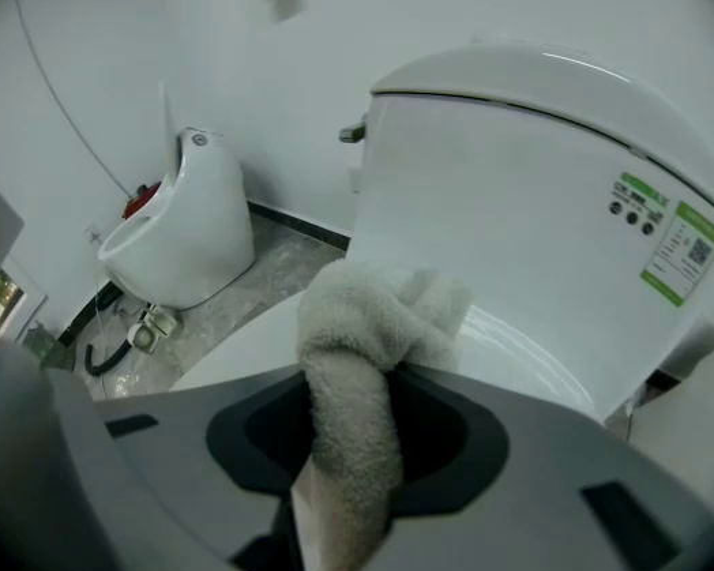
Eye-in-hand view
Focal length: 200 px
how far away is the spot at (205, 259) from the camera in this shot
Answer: About 67.4cm
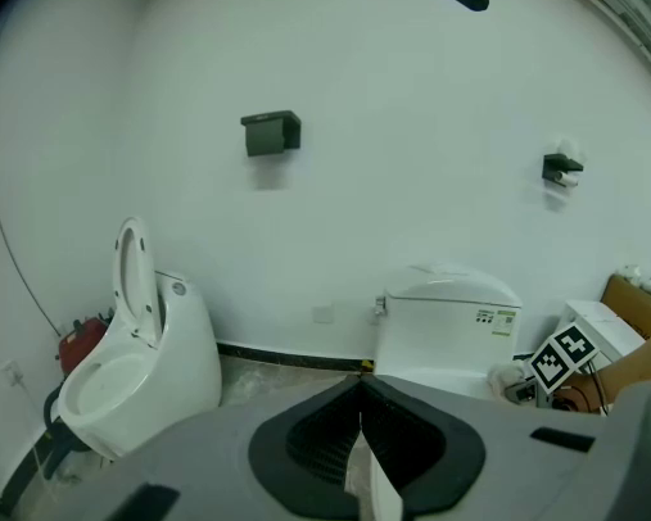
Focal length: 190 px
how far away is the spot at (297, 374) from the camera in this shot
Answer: About 90.1cm
